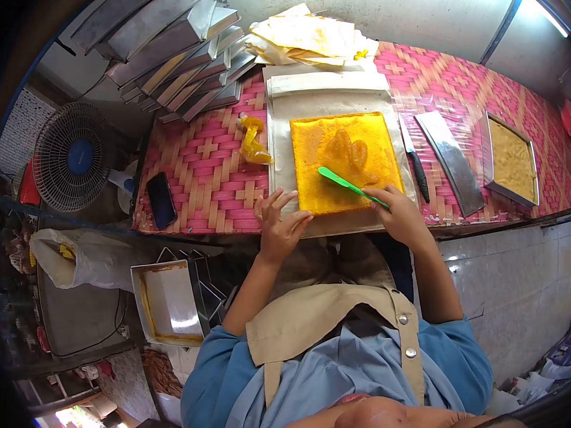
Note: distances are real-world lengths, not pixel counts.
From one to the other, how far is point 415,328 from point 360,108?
47.7 cm

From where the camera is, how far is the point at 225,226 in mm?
480

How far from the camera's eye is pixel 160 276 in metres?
0.549

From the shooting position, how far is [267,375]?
0.639 ft

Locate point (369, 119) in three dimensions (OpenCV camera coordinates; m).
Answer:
(0.185, -0.212, 0.432)

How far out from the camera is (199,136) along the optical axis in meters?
0.536

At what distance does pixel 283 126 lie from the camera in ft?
1.601

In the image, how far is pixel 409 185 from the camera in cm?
41.6

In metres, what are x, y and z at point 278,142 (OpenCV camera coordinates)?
(-0.017, -0.164, 0.482)

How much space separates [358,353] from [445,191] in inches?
16.12

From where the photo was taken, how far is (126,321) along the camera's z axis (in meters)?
1.064

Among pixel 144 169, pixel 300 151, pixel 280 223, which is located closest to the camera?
pixel 280 223

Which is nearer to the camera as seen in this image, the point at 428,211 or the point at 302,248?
the point at 428,211

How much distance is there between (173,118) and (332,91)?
1.538ft

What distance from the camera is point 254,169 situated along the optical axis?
486 mm

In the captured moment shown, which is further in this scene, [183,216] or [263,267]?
[183,216]

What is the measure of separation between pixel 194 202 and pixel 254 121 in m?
0.240

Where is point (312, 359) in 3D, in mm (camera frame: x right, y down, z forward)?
(28, 163, 204)

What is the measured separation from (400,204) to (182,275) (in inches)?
21.74

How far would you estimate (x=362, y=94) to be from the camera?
1.498 feet

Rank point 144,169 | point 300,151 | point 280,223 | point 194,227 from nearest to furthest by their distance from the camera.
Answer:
point 280,223
point 300,151
point 194,227
point 144,169

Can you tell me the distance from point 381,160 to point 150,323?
0.773 metres

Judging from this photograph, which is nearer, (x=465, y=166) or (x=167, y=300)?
(x=465, y=166)
